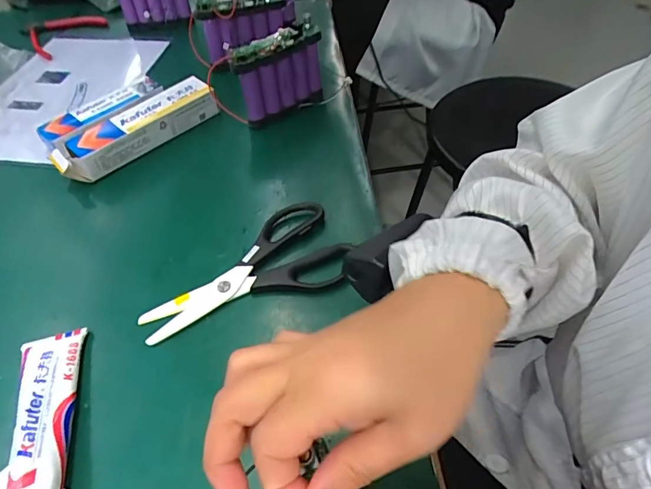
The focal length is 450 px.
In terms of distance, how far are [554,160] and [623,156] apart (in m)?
0.036

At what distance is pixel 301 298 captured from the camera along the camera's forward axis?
374mm

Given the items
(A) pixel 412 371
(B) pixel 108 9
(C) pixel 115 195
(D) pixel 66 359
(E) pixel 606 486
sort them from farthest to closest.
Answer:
(B) pixel 108 9 > (C) pixel 115 195 > (D) pixel 66 359 > (E) pixel 606 486 > (A) pixel 412 371

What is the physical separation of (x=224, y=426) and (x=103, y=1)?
0.808 m

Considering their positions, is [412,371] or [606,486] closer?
[412,371]

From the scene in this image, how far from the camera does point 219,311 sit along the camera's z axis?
0.370m

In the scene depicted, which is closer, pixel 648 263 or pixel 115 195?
pixel 648 263

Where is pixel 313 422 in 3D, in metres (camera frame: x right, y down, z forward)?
(-0.005, 0.069, 0.173)

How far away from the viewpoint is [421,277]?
0.737 ft

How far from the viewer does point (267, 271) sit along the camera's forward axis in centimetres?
38.6

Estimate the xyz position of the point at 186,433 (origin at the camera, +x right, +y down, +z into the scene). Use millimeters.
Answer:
(-100, 135, 316)

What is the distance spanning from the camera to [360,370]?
172 millimetres

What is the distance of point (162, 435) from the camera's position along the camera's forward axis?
31.3 cm

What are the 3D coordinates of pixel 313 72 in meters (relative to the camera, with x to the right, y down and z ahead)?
(-0.015, -0.203, 0.525)

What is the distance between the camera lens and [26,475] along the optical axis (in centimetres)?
26.9

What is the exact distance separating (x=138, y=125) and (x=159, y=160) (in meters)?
0.045

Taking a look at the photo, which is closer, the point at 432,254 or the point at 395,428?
the point at 395,428

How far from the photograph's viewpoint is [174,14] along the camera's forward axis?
0.685 m

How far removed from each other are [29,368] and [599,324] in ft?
1.263

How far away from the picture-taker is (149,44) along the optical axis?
0.691 m

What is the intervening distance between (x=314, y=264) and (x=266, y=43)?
0.257 metres

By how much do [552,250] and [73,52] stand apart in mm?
716

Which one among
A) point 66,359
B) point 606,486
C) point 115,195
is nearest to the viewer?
point 606,486
